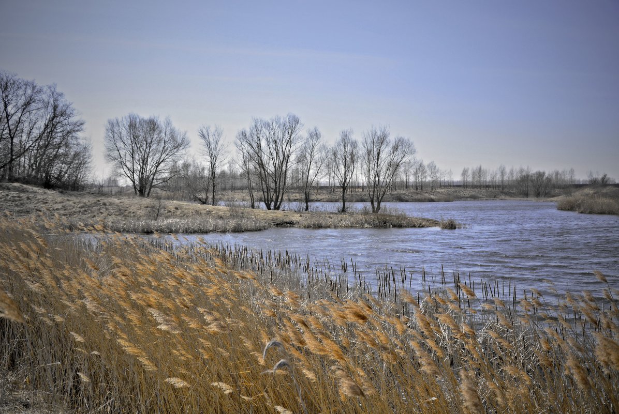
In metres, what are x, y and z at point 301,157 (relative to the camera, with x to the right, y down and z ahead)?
(-0.97, -5.94, 46.31)

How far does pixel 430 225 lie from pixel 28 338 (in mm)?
26915

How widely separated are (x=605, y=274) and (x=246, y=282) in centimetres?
1038

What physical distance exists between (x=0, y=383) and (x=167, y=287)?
1.88m

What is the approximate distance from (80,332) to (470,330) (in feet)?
13.9

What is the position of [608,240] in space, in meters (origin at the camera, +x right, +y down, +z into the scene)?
(14.39, 1.59, 18.44)

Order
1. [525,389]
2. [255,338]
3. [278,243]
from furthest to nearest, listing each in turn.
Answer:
[278,243], [255,338], [525,389]

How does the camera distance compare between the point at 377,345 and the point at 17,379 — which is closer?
the point at 377,345

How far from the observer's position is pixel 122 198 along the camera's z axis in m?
33.8

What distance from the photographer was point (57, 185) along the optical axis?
4147 cm

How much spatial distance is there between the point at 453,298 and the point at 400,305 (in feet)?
11.4

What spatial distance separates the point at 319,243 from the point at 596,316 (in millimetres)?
14222

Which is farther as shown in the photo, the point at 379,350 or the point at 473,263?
the point at 473,263

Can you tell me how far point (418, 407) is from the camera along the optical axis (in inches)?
117

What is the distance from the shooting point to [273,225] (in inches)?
1151

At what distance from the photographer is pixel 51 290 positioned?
16.7 feet

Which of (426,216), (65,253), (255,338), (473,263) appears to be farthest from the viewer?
(426,216)

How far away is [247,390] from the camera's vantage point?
11.4ft

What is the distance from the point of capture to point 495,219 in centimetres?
3441

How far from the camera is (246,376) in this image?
11.5 ft

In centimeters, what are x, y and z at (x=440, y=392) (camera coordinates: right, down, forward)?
(91, 129, 266)

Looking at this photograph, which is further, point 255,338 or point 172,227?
point 172,227

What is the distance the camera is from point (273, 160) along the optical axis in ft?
147
